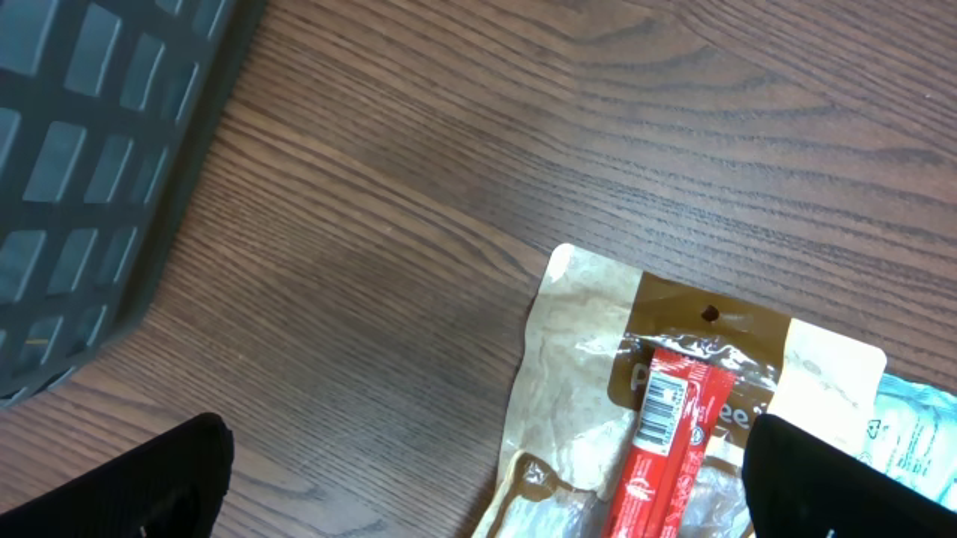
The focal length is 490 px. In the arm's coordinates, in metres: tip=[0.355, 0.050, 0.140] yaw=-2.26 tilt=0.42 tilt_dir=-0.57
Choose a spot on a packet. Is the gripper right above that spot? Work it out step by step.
Packet: at (613, 313)
Going straight down, the gripper lands at: (493, 326)
Error right in the image ≈ 0.058 m
Error up in the image ≈ 0.009 m
Image right, in the arm's axes = (cos(yaw), sin(yaw)) = (cos(-2.26), sin(-2.26)) = (-0.636, -0.772)
Image up, in the arm's axes = (-sin(yaw), cos(yaw)) = (0.772, -0.636)
Move = error right · image right + error up · image up = 0.058 · (-0.636, -0.772) + 0.009 · (0.772, -0.636) = (-0.030, -0.051) m
Goal = tip + move = (0.355, 0.050) + (-0.030, -0.051) = (0.325, -0.001) m
Distance to move = √((-0.030)² + (-0.051)²) = 0.059 m
Lined up (within 0.02 m)? 0.059 ≥ 0.02, so no
